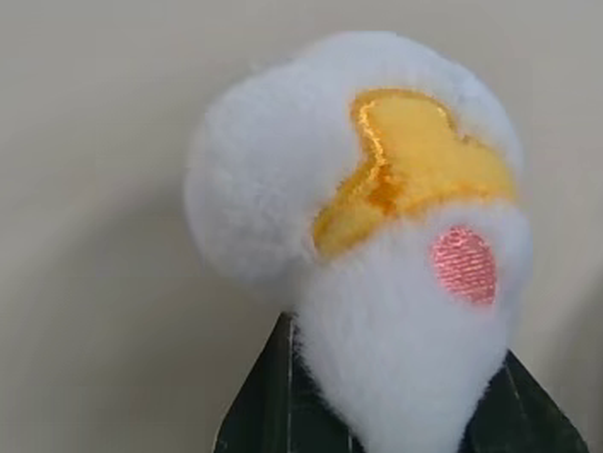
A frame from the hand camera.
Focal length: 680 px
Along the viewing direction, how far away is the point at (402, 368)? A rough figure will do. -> Around 6 cm.
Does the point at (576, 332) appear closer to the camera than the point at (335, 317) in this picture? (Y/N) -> N
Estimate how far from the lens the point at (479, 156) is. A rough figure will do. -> Its depth is about 8 cm.
